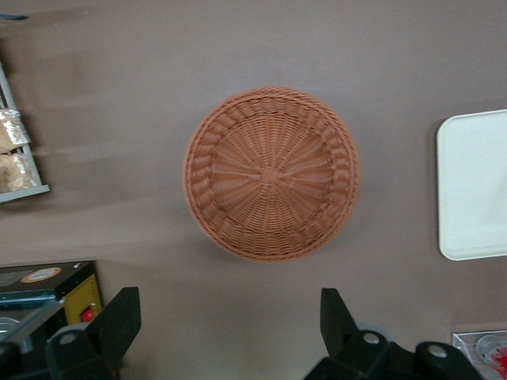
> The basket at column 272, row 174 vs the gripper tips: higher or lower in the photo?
higher
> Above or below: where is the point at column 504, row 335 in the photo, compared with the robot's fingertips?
below
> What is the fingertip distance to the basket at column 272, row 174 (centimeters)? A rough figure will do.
40
